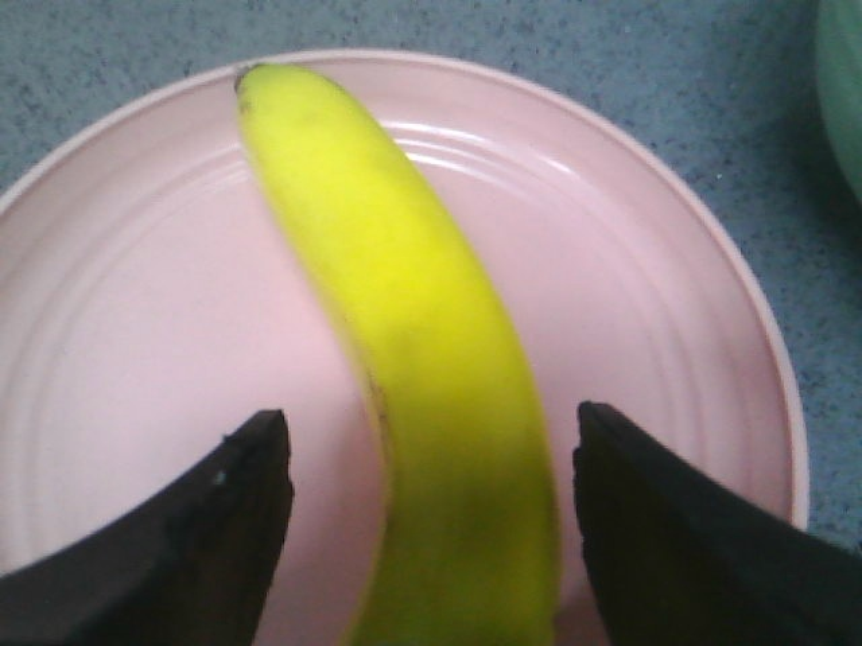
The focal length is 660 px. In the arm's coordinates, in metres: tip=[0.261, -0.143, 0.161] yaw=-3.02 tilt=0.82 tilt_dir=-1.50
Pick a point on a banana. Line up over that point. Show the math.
Banana: pixel (404, 349)
Spot straight below the gripper: (425, 493)
Offset right in the picture: about -0.006 m
Offset up in the picture: about 0.029 m
Picture right, in the arm's axes = (cos(yaw), sin(yaw)) = (cos(-3.02), sin(-3.02)) = (-0.993, -0.121)
Picture up, in the arm's axes = (-sin(yaw), cos(yaw)) = (0.121, -0.993)
Move = offset right * picture right + offset up * picture up = -0.006 * (-0.993, -0.121) + 0.029 * (0.121, -0.993) = (0.009, -0.028) m
Goal = tip + move = (0.261, -0.143) + (0.009, -0.028) = (0.270, -0.171) m
Distance to move = sqrt(0.009^2 + (-0.028)^2) = 0.029 m
Already lined up (within 0.02 m)? 0.029 >= 0.02, so no
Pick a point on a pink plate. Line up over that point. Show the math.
Pink plate: pixel (648, 269)
Spot straight below the gripper: (425, 493)
Offset right in the picture: about 0.064 m
Offset up in the picture: about 0.070 m
Picture right, in the arm's axes = (cos(yaw), sin(yaw)) = (cos(-3.02), sin(-3.02)) = (-0.993, -0.121)
Picture up, in the arm's axes = (-sin(yaw), cos(yaw)) = (0.121, -0.993)
Move = offset right * picture right + offset up * picture up = 0.064 * (-0.993, -0.121) + 0.070 * (0.121, -0.993) = (-0.055, -0.077) m
Goal = tip + move = (0.261, -0.143) + (-0.055, -0.077) = (0.206, -0.220) m
Distance to move = sqrt((-0.055)^2 + (-0.077)^2) = 0.095 m
Already lined up (within 0.02 m)? 0.095 >= 0.02, so no
